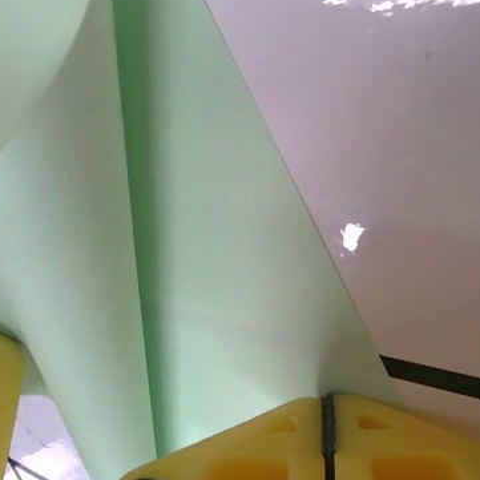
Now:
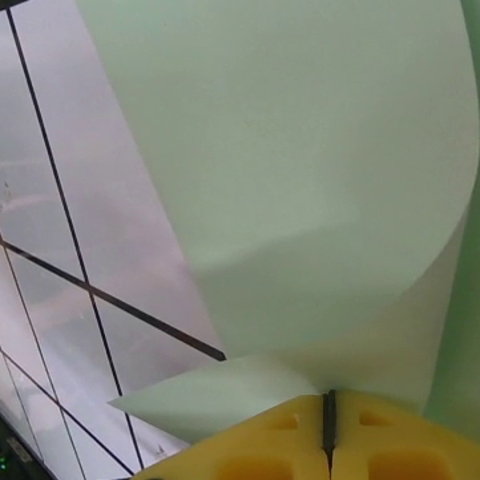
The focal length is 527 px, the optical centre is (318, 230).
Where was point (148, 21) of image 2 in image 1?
out of view
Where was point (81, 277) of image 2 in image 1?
out of view
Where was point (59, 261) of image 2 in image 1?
out of view
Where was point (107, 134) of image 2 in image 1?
out of view
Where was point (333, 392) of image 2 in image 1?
on the gripper
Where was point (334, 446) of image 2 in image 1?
on the gripper
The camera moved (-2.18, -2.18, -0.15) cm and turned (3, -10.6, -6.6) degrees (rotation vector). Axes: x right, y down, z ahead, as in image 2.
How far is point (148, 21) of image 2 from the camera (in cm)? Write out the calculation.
Same point in image 1: out of view, so can't triangulate
Estimated depth ≈ 11.4 cm
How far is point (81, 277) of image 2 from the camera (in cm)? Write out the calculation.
Same point in image 1: out of view, so can't triangulate
Estimated depth ≈ 19.8 cm
